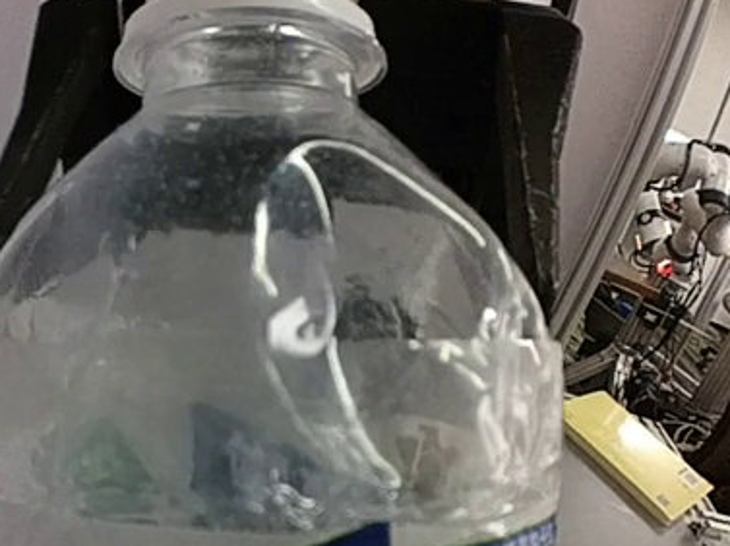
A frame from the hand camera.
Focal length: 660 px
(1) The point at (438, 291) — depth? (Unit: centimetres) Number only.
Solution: 6.7
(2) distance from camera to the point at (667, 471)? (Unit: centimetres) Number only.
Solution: 76.9
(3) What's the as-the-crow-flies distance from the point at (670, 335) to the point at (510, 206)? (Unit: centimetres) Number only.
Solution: 291.7
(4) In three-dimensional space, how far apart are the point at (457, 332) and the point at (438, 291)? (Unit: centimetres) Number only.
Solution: 0.5
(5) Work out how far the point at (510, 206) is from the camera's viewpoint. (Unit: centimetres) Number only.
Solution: 11.3
